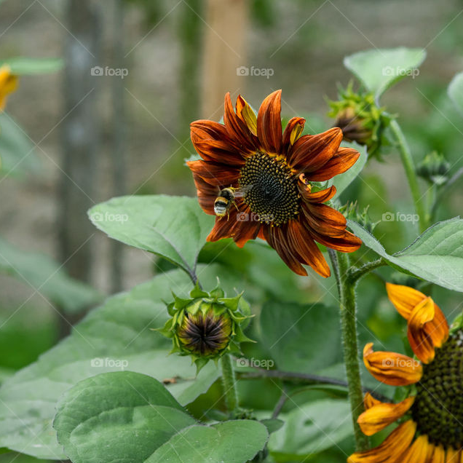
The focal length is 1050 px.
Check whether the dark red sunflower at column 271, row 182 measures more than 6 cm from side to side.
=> Yes.
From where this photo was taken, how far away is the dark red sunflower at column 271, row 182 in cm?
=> 53.1
